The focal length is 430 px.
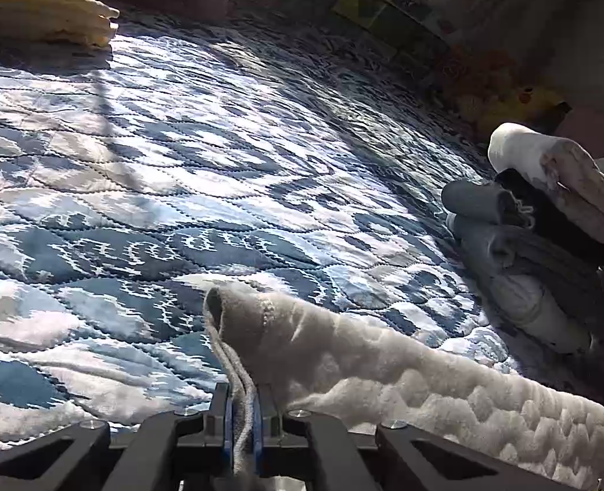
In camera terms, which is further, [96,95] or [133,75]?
[133,75]

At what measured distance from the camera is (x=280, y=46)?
1.144m

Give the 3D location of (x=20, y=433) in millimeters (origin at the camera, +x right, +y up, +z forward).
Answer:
(-108, -72, 130)

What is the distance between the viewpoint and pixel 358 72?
4.549 feet

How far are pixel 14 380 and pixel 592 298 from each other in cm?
62.5

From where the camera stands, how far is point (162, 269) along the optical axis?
24.7cm

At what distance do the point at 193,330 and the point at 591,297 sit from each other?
1.733 ft

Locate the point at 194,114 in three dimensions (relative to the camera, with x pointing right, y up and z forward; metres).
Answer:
(-0.115, 0.147, 0.454)

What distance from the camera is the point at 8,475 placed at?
0.197 feet

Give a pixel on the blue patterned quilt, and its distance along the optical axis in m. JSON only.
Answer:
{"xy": [36, 208], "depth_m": 0.229}

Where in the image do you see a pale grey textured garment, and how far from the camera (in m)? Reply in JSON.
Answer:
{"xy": [443, 382], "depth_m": 0.198}

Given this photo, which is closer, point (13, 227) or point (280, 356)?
point (280, 356)

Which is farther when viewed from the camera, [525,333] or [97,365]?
[525,333]

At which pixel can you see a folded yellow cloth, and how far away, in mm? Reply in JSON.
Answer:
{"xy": [24, 20], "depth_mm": 417}

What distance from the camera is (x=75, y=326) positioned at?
184 millimetres

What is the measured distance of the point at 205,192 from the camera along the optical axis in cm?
34.2

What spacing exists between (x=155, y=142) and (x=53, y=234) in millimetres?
171

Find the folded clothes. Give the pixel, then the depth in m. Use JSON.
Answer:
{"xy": [547, 243], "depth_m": 0.456}

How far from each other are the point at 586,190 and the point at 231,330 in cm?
50.8

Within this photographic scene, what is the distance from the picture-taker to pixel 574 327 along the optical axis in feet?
1.597

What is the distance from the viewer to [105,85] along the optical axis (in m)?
0.424
